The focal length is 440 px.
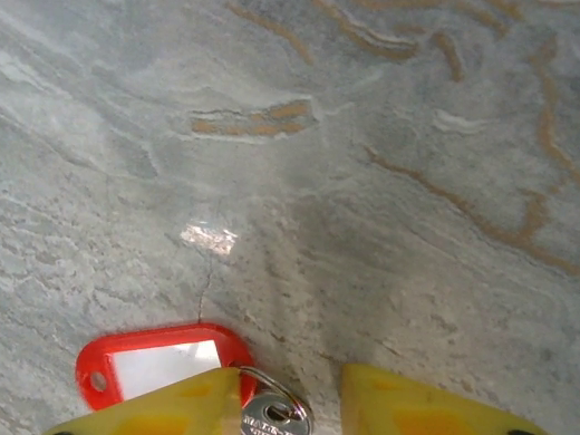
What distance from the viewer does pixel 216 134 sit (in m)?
0.08

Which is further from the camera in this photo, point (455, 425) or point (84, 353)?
point (84, 353)

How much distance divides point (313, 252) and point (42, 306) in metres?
0.07

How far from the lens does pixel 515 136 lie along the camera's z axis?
7.2 centimetres

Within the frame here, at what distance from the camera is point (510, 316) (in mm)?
81

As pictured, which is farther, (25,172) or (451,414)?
(25,172)

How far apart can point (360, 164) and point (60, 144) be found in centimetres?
6.4

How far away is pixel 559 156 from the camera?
0.07m

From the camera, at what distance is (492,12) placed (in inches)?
2.66

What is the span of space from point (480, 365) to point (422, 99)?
5.2 centimetres

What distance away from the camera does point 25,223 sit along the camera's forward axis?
10.2cm

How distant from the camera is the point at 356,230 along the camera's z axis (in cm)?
8.3

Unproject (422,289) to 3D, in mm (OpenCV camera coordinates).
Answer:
(25, 14, 83)

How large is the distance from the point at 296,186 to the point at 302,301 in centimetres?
2.4

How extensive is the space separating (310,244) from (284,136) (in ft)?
0.07

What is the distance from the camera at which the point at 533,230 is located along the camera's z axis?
7.5 cm

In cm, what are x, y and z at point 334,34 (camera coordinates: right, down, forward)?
(0.7, -3.1, 7.4)

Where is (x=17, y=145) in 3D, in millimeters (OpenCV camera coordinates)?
(-61, -16, 96)

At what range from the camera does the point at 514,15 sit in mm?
67

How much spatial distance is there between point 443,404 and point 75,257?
0.276 ft

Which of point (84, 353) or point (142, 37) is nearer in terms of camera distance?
point (142, 37)
